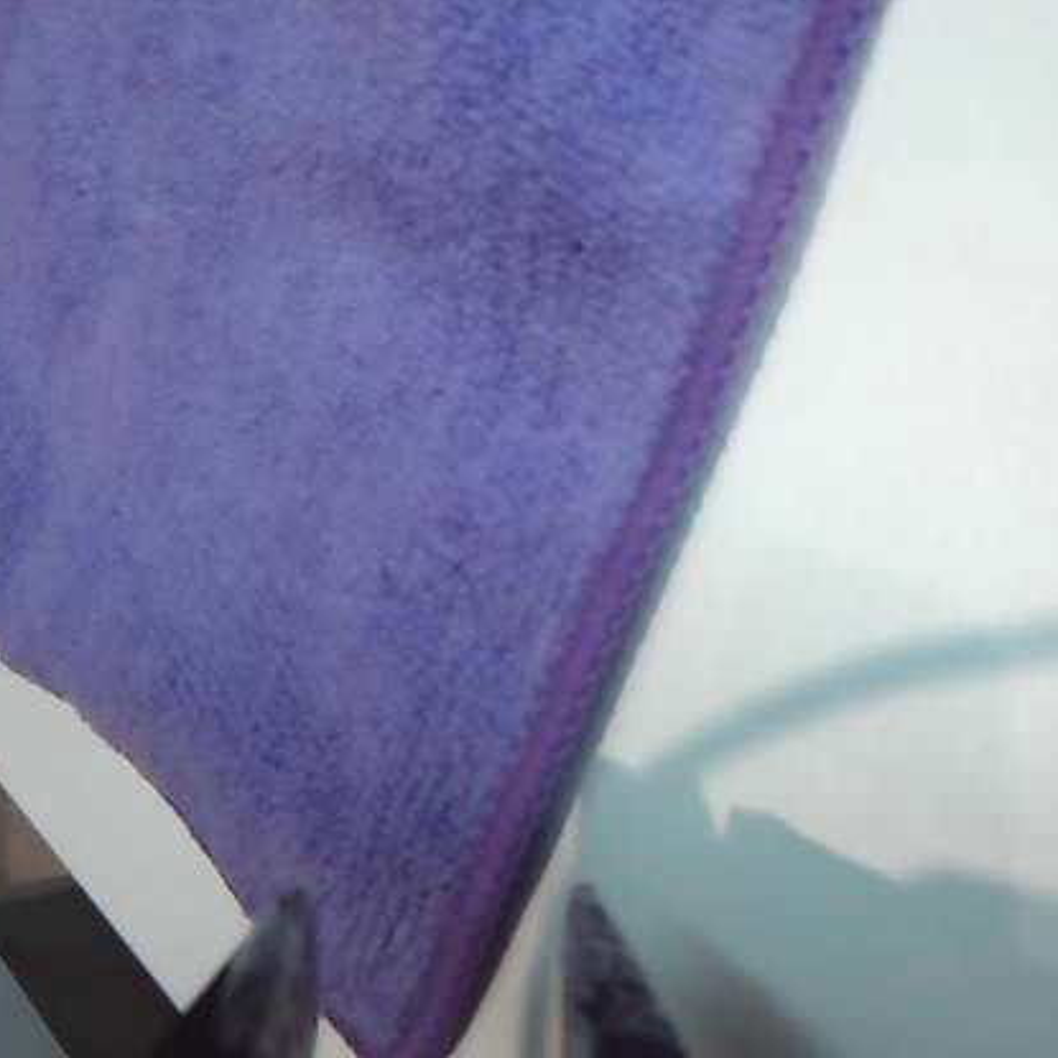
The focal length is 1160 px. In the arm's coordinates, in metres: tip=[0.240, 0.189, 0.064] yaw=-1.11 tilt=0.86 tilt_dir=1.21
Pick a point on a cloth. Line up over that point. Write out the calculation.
Cloth: at (314, 294)
Spot straight below the gripper: (652, 817)
Error right in the image ~ -0.049 m
Error up in the image ~ 0.058 m
Image right, in the arm's axes = (cos(yaw), sin(yaw)) = (cos(-1.11), sin(-1.11)) = (0.445, -0.896)
Image up, in the arm's axes = (-sin(yaw), cos(yaw)) = (0.896, 0.445)
Move = error right * image right + error up * image up = -0.049 * (0.445, -0.896) + 0.058 * (0.896, 0.445) = (0.030, 0.070) m
Target = tip + move = (0.240, 0.189) + (0.030, 0.070) = (0.270, 0.259) m
Distance to move = sqrt(0.030**2 + 0.070**2) = 0.076 m
Lined up to begin with (within 0.02 m)? 0.076 >= 0.02, so no
